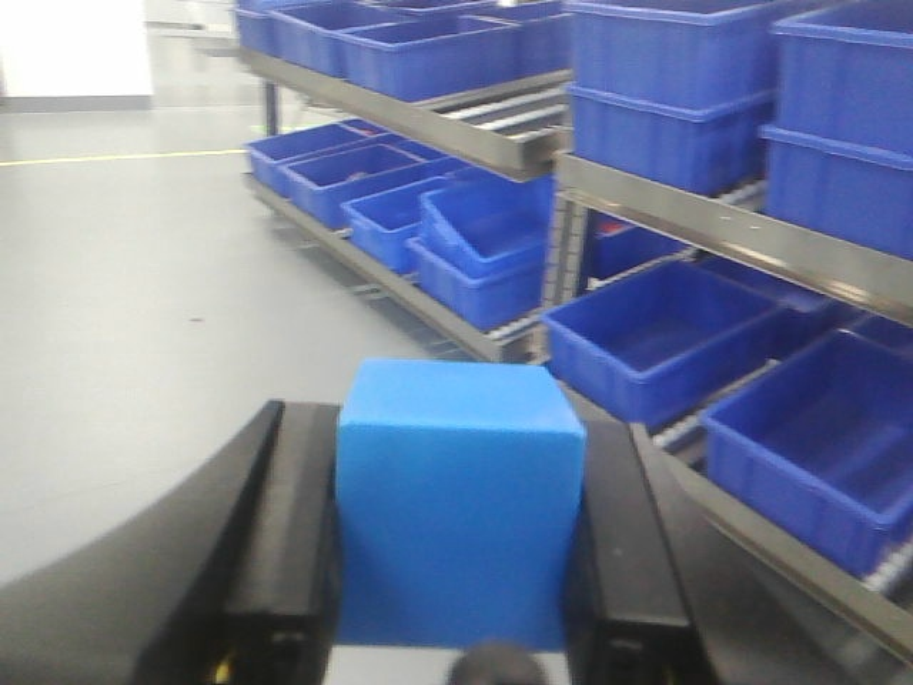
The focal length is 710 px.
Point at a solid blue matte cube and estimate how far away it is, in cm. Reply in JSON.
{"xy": [461, 455], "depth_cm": 9.2}
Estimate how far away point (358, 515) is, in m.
0.095
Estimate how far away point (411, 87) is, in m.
1.985
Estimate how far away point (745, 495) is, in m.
1.325
